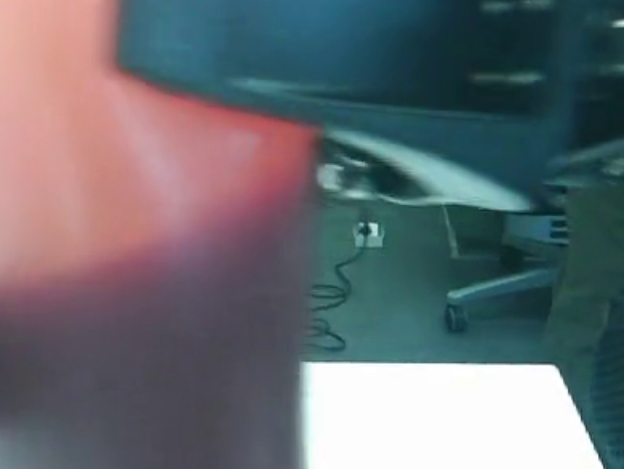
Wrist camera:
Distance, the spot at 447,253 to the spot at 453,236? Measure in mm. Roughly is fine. 56
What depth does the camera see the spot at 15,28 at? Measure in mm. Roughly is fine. 97
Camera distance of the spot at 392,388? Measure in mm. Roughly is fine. 593
